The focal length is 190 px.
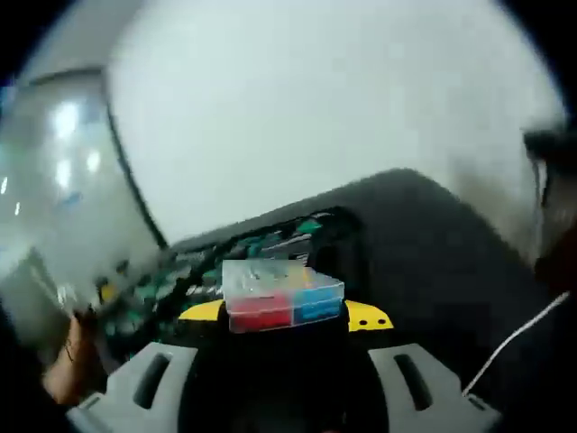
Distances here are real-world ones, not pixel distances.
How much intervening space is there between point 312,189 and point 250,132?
0.985ft

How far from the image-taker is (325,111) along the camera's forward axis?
51.3 centimetres

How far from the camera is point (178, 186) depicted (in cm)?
79.7

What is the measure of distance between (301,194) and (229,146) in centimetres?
32.0

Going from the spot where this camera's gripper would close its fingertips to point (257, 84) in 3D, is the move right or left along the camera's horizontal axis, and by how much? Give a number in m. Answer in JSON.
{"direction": "left", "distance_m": 0.104}

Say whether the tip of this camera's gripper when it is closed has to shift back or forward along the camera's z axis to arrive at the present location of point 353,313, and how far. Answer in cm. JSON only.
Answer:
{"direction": "back", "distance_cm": 4.3}

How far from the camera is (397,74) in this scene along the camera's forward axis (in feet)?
1.26

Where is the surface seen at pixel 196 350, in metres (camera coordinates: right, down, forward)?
(-0.034, 0.051, 0.053)

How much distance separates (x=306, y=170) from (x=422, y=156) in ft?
1.39

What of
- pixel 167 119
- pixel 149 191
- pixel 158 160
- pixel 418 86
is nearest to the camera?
pixel 418 86

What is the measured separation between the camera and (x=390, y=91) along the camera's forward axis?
425 mm

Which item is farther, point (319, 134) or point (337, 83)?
point (319, 134)

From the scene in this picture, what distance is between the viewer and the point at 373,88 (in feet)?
1.43

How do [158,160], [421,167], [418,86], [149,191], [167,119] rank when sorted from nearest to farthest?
[418,86], [421,167], [167,119], [158,160], [149,191]

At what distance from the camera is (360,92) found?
17.86 inches

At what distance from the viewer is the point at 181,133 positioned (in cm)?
63.5

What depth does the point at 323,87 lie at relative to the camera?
47.0 cm

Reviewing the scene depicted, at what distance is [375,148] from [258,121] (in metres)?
0.39

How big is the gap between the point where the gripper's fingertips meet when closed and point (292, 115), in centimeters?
55.5

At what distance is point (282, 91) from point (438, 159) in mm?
580

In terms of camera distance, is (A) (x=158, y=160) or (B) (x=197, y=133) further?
(A) (x=158, y=160)

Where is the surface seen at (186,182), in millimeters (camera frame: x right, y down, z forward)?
(-458, -150, 776)

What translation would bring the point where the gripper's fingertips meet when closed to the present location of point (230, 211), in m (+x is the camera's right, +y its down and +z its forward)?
(-0.259, -0.073, 0.687)

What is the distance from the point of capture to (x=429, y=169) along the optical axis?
0.52 m

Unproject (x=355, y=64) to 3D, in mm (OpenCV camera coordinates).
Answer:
(204, -446, 403)

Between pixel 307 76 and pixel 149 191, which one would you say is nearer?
pixel 307 76

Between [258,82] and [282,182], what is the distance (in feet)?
1.20
